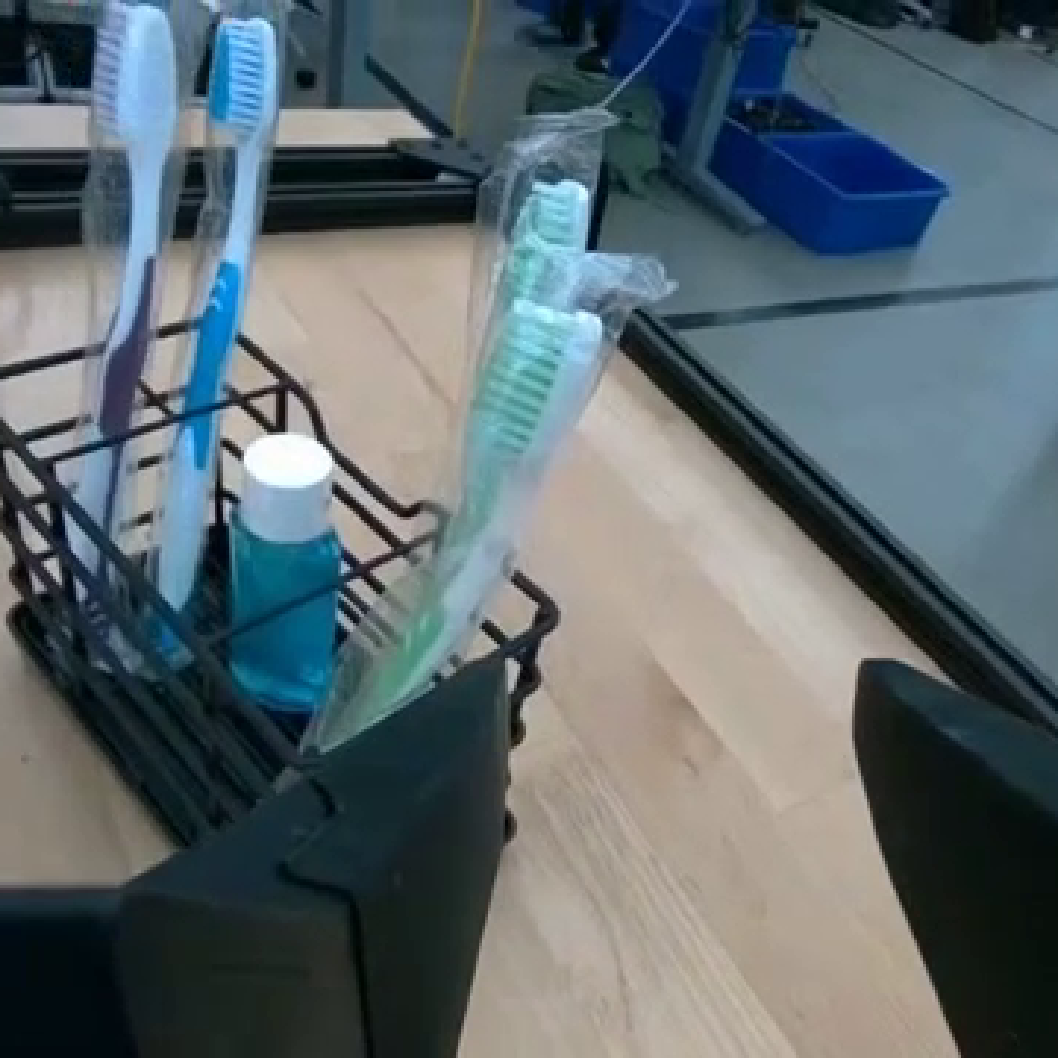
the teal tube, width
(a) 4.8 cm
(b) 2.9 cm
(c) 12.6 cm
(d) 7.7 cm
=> (b)
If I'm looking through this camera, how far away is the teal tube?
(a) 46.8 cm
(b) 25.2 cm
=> (b)
